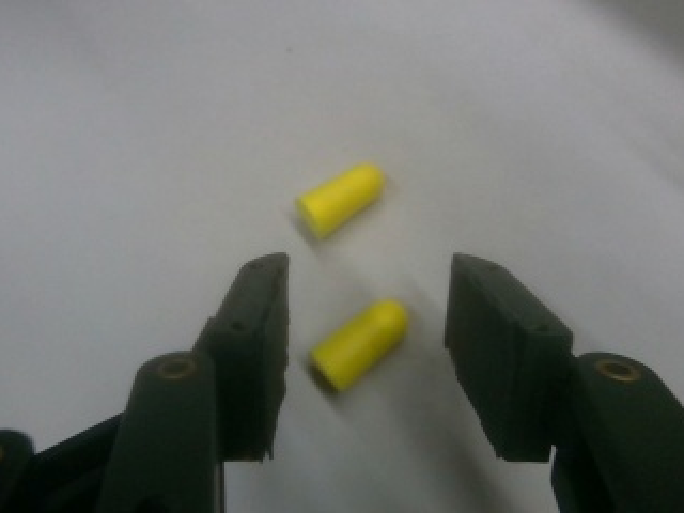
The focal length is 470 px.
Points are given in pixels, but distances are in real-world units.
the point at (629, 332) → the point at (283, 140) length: 106 mm
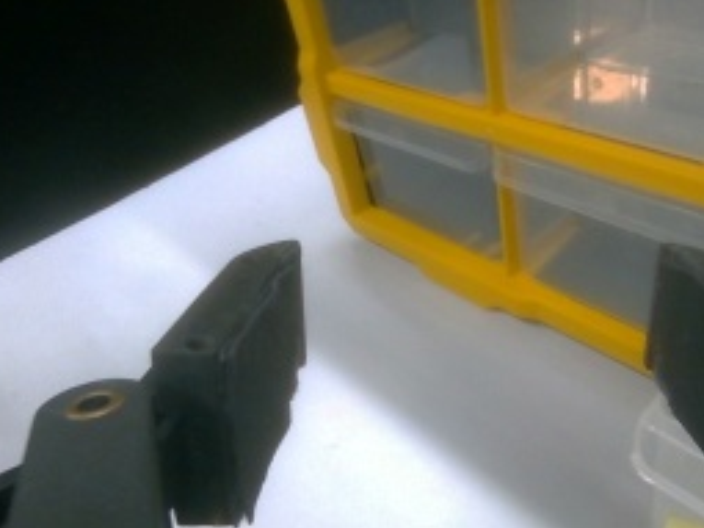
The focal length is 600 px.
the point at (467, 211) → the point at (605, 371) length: 110 mm
